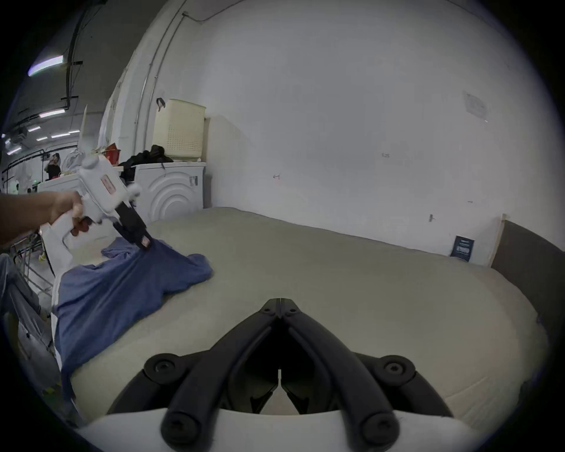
pixel 215,274 z-depth ... 43.0 centimeters
pixel 179,332 or pixel 257,82 farther away ... pixel 257,82
pixel 399,292 to pixel 164,345 straight line ... 58.4 centimeters
camera range to pixel 399,292 ... 38.9 centimeters
pixel 391,109 depth (from camera) ... 64.3 centimeters
pixel 164,345 distance from lens ... 19.6 centimeters
depth to pixel 180,194 ... 102.3 centimeters
